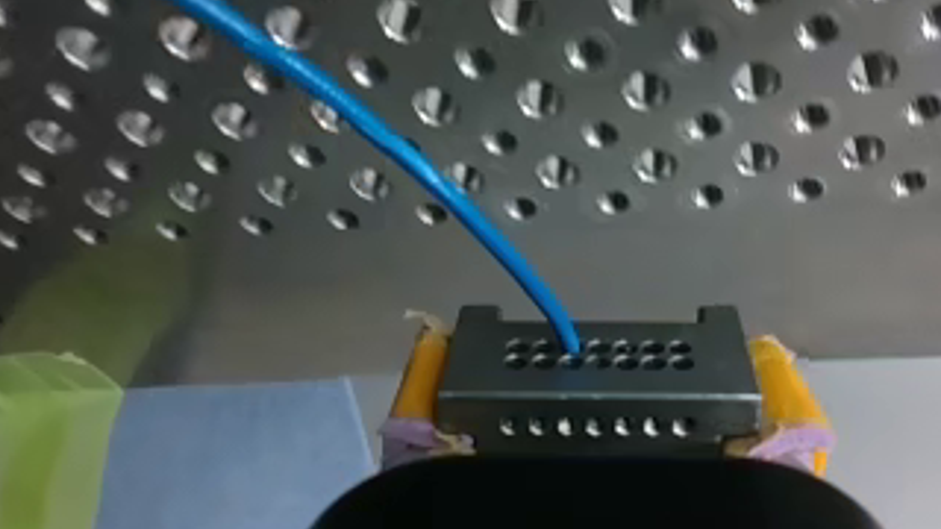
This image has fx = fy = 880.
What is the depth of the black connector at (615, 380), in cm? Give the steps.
Real size ≈ 4.0 cm
Edge pixels: (439, 380), (757, 380)
Size in pixels = 757 − 439 = 318 px
Depth = focal length × real size ÷ size in pixels = 880 × 4.0 ÷ 318 = 11.1 cm
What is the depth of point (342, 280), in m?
0.213
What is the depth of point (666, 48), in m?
0.155
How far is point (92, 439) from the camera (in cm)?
26.4
